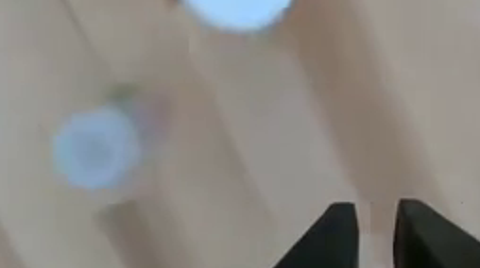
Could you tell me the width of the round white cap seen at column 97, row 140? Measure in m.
0.036 metres

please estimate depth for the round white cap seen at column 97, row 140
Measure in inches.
9.8 inches

